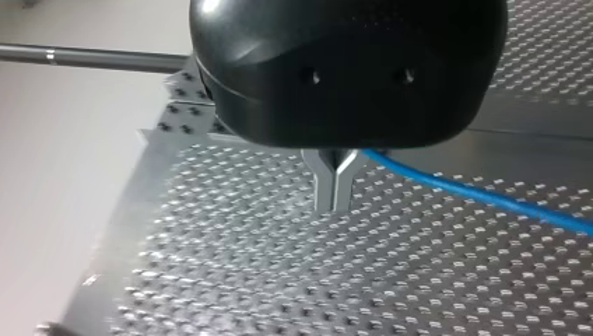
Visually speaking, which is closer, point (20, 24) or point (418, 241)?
point (418, 241)

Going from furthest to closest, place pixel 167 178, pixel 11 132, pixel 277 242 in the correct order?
pixel 11 132 > pixel 167 178 > pixel 277 242

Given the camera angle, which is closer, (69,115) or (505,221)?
(505,221)

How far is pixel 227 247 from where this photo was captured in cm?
43.3

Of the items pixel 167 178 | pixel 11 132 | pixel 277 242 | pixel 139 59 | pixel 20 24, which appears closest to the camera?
pixel 277 242

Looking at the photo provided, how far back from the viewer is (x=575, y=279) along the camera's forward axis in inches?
14.89

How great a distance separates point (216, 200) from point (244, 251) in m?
0.071

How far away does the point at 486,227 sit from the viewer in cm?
41.5

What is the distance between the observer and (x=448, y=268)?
15.60 inches

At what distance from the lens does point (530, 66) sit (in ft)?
1.731

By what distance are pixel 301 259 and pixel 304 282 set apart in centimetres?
2.3

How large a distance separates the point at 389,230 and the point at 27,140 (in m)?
1.313

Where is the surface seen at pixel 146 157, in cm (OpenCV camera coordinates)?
(-18.6, -2.9, 51.0)

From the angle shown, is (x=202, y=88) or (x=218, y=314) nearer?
(x=218, y=314)

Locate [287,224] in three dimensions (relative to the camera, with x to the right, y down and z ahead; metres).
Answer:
(-0.014, 0.045, 0.440)

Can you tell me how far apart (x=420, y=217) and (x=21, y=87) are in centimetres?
155.0

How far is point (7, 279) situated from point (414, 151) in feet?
3.546

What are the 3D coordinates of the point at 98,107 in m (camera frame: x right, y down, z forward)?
(-0.646, -0.236, 1.359)

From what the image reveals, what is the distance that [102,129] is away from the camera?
1308 mm

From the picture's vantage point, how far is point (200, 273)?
1.378 ft

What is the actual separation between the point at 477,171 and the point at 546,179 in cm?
6.6

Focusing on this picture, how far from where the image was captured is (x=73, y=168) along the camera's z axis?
48.72 inches

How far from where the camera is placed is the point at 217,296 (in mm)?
405
